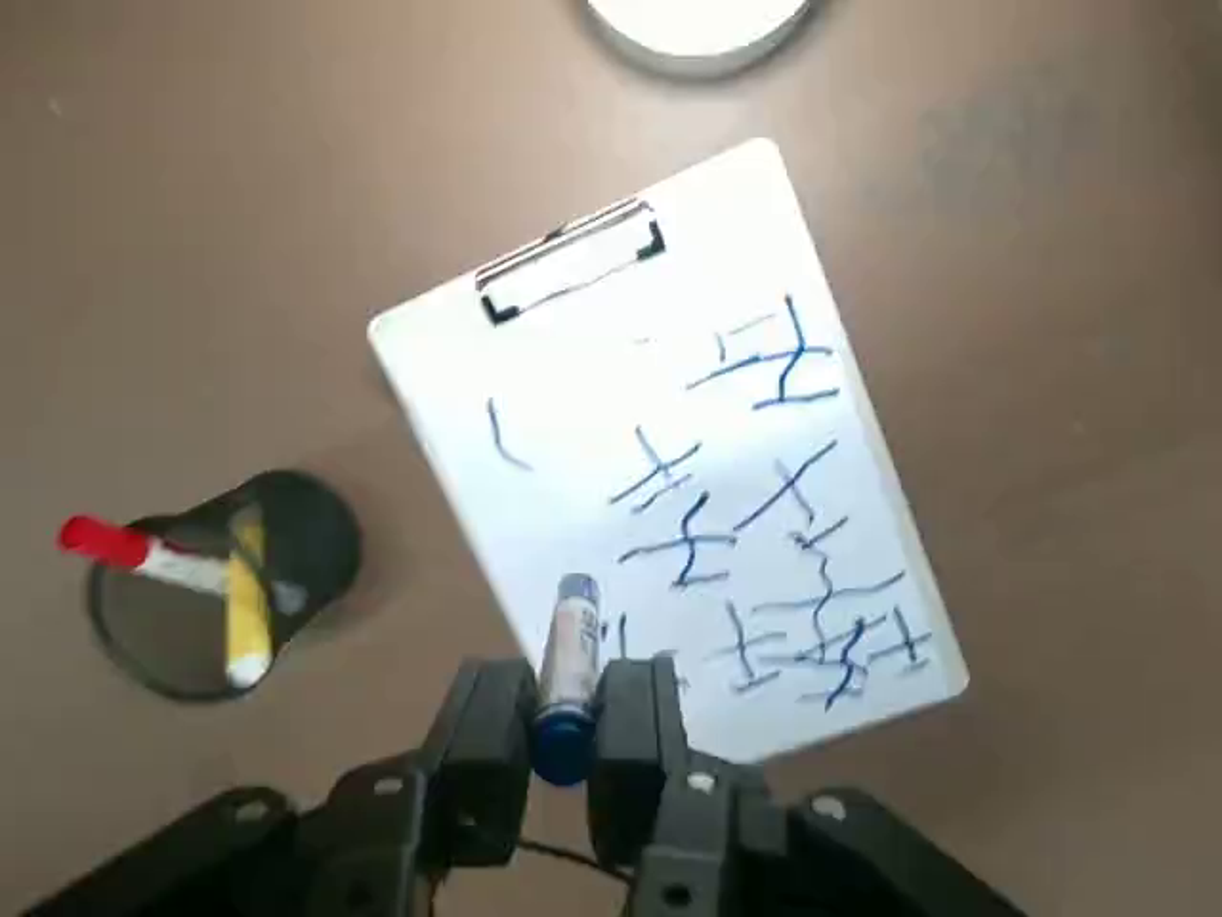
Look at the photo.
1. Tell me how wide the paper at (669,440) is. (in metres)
0.224 m
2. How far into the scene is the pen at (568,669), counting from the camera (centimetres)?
14.6 cm
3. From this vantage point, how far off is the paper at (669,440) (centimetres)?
38.0 cm
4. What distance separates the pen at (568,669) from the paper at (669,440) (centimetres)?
24.3 cm
